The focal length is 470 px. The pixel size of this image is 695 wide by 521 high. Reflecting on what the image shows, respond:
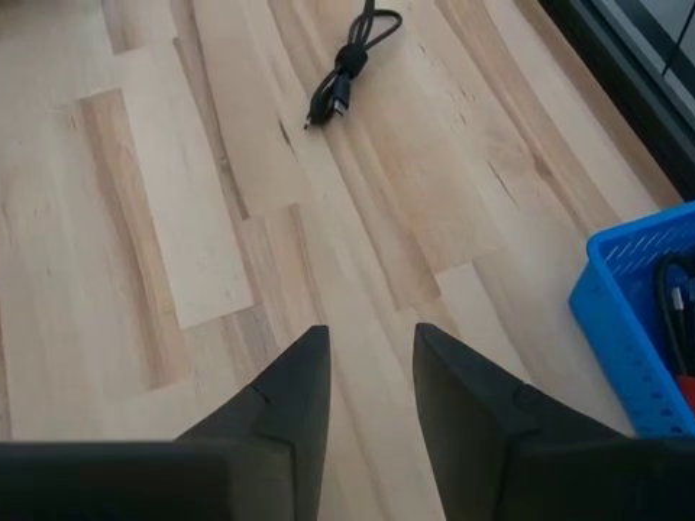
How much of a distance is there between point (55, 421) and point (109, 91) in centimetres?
20.8

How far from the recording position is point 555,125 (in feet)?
0.967

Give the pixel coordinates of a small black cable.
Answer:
[342, 65]

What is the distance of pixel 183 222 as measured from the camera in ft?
0.885

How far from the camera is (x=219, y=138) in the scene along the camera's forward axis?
11.47 inches

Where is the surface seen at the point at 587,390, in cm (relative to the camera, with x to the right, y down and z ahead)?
(11.9, 6.4, 23.6)

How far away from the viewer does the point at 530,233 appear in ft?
0.878

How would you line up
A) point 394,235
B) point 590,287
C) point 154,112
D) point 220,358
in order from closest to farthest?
point 590,287, point 220,358, point 394,235, point 154,112

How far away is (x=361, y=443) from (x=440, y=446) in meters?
0.149

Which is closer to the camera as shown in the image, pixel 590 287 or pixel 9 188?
pixel 590 287

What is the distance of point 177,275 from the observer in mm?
257

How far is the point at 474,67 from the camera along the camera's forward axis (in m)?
0.312

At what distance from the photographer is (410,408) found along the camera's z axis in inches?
9.14

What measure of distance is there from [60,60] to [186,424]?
0.869 ft

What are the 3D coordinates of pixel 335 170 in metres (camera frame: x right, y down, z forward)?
(-0.008, -0.054, 0.283)

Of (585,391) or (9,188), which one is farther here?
(9,188)

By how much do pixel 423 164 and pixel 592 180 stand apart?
100mm

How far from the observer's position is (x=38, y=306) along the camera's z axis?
0.250 m
